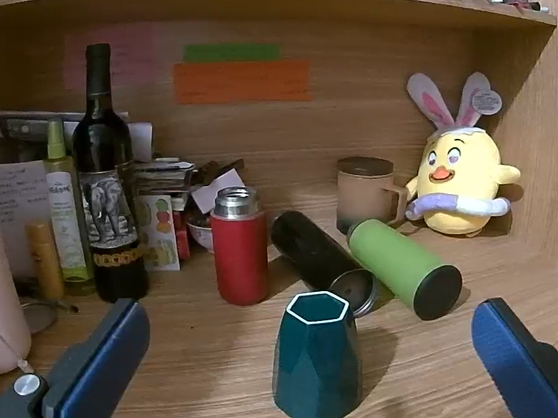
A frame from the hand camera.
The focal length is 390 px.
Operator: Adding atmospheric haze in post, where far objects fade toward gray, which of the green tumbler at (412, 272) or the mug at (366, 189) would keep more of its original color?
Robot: the green tumbler
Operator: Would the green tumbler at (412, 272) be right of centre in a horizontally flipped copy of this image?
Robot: no
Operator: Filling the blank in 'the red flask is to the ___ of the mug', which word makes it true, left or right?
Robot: left
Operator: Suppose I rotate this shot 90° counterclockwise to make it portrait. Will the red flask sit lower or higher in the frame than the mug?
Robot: lower
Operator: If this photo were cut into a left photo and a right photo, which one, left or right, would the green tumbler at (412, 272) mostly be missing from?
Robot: left
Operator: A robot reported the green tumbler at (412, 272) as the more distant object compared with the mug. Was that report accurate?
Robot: no
